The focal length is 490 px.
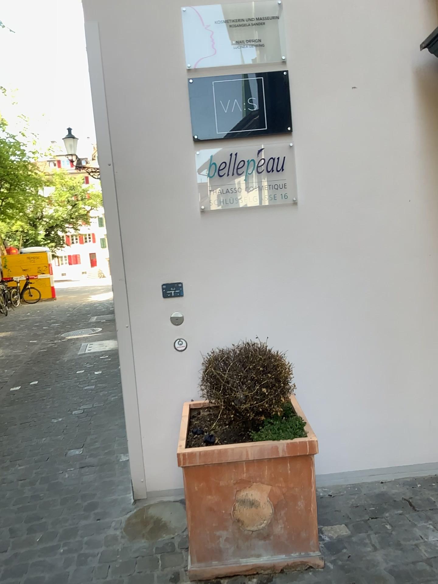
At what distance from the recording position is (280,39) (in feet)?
8.02

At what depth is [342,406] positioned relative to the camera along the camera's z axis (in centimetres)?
260

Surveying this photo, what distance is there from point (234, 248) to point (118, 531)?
150cm

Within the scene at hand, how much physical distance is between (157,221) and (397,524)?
183 centimetres

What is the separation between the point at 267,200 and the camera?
8.23 feet

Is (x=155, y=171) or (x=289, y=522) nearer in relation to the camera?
(x=289, y=522)

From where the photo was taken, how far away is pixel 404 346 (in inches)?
101

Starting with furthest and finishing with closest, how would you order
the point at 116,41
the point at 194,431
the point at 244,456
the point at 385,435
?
the point at 385,435 → the point at 116,41 → the point at 194,431 → the point at 244,456

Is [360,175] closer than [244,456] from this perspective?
No

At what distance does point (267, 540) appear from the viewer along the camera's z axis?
1981mm

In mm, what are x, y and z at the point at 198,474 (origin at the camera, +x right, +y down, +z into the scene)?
(-85, 732, 1938)

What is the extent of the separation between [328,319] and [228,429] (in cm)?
84

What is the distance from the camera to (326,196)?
251 centimetres

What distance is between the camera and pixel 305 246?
8.30 ft

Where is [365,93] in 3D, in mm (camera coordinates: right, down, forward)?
(738, -1001, 2479)

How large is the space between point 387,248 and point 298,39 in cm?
116

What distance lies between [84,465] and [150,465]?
29.3 inches

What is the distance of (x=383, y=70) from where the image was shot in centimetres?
247

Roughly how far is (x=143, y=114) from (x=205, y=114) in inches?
12.3

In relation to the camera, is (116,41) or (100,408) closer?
(116,41)

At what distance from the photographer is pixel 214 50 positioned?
2.44 m

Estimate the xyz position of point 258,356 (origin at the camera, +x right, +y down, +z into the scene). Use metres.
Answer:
(0.16, 0.28, 2.07)

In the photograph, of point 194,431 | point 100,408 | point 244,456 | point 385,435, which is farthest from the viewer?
point 100,408
